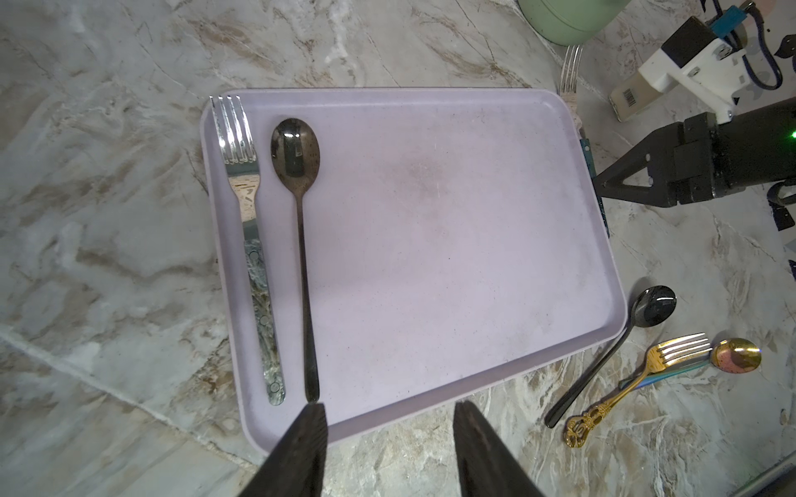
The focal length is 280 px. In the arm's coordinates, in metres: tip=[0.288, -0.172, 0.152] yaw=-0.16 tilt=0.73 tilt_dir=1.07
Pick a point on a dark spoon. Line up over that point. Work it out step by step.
Dark spoon: pixel (302, 240)
Where the gripper would land: (346, 359)
Error right in the picture ≈ -0.038 m
Error up in the picture ≈ 0.087 m
Picture right, in the arm's axes = (cos(yaw), sin(yaw)) = (cos(-0.16), sin(-0.16)) = (0.987, -0.159)
Picture up, in the arm's axes = (-sin(yaw), cos(yaw)) = (0.159, 0.987)
Move = error right × picture right + error up × picture up = -0.038 × (0.987, -0.159) + 0.087 × (0.159, 0.987) = (-0.024, 0.092) m
Goal = tip + move = (0.288, -0.172) + (-0.024, 0.092) = (0.264, -0.080) m
Distance to move = √((-0.024)² + 0.092²) = 0.095 m
Lined up already (within 0.02 m)? 0.095 ≥ 0.02, so no
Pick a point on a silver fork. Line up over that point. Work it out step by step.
Silver fork: pixel (252, 240)
Where the gripper would land: (346, 359)
Error right in the picture ≈ -0.074 m
Error up in the picture ≈ 0.083 m
Picture right, in the arm's axes = (cos(yaw), sin(yaw)) = (cos(-0.16), sin(-0.16)) = (0.987, -0.159)
Picture up, in the arm's axes = (-sin(yaw), cos(yaw)) = (0.159, 0.987)
Move = error right × picture right + error up × picture up = -0.074 × (0.987, -0.159) + 0.083 × (0.159, 0.987) = (-0.060, 0.094) m
Goal = tip + move = (0.288, -0.172) + (-0.060, 0.094) = (0.228, -0.078) m
Distance to move = √((-0.060)² + 0.094²) = 0.112 m
Lined up already (within 0.02 m)? 0.112 ≥ 0.02, so no
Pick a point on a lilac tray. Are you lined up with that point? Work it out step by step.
Lilac tray: pixel (452, 236)
Where the gripper would land: (346, 359)
Error right in the picture ≈ 0.095 m
Error up in the picture ≈ 0.100 m
Picture right, in the arm's axes = (cos(yaw), sin(yaw)) = (cos(-0.16), sin(-0.16)) = (0.987, -0.159)
Picture up, in the arm's axes = (-sin(yaw), cos(yaw)) = (0.159, 0.987)
Move = error right × picture right + error up × picture up = 0.095 × (0.987, -0.159) + 0.100 × (0.159, 0.987) = (0.110, 0.084) m
Goal = tip + move = (0.288, -0.172) + (0.110, 0.084) = (0.398, -0.088) m
Distance to move = √(0.110² + 0.084²) = 0.138 m
Lined up (within 0.02 m)? 0.138 ≥ 0.02, so no
